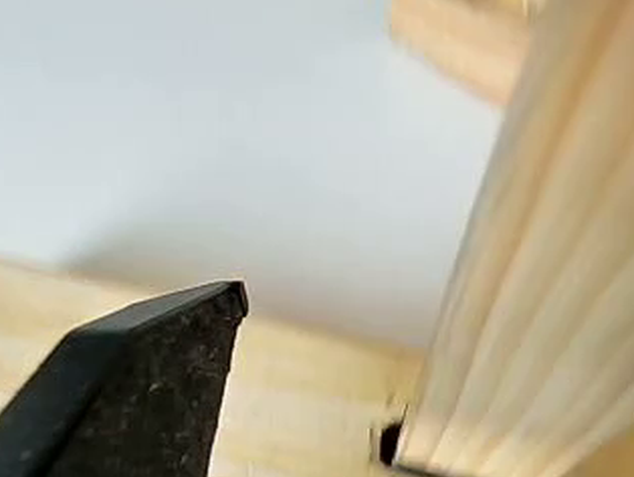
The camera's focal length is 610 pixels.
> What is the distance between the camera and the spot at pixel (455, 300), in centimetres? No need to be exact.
7 centimetres
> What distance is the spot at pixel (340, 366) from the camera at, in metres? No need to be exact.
0.13 metres
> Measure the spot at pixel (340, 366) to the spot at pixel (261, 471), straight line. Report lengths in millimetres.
25 millimetres
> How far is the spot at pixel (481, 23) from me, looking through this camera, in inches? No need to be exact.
7 inches
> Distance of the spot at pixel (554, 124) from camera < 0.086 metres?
yes
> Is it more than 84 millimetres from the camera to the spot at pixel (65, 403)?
no
